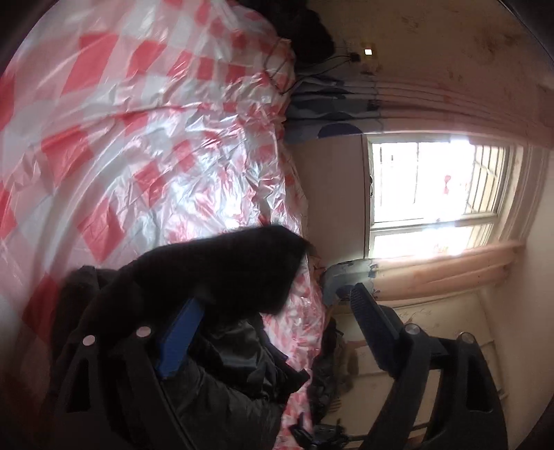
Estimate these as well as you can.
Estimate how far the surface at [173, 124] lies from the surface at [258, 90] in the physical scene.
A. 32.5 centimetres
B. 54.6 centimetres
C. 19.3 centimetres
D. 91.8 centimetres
A
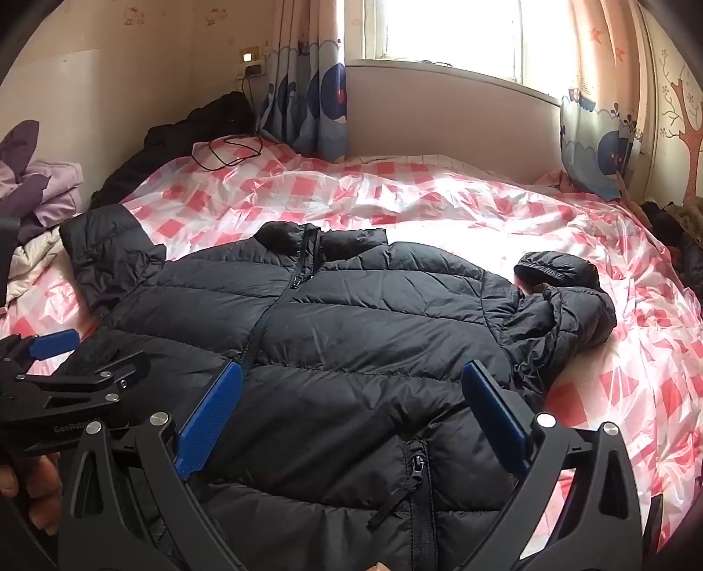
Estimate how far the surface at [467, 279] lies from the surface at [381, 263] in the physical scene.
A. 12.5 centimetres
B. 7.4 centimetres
A
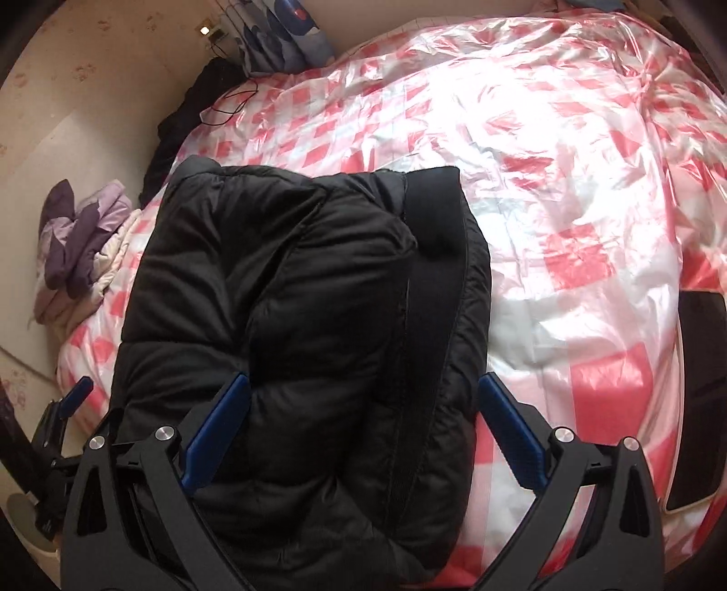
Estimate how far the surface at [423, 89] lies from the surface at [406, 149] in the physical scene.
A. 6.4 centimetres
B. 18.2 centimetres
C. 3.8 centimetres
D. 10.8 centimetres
B
